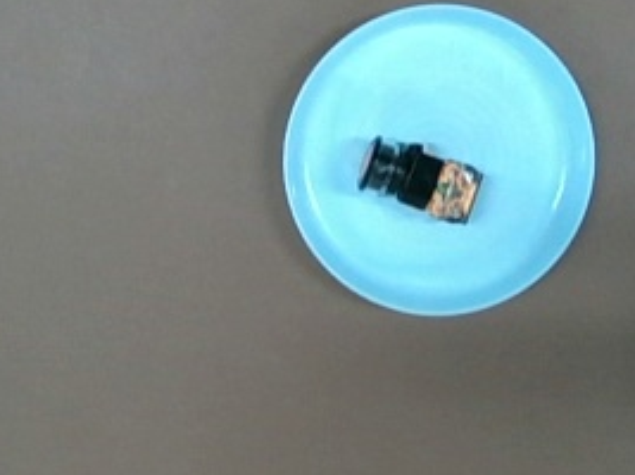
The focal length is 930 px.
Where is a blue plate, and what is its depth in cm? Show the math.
Location: (455, 79)
Edges: (284, 160), (593, 160)
Apparent size = 593 − 284 = 309 px
Actual size ≈ 18.5 cm
Distance = focal length × actual size ÷ apparent size = 930 × 18.5 ÷ 309 = 55.7 cm
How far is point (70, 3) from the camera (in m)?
0.553
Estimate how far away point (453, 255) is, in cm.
56.6
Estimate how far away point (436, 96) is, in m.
0.557
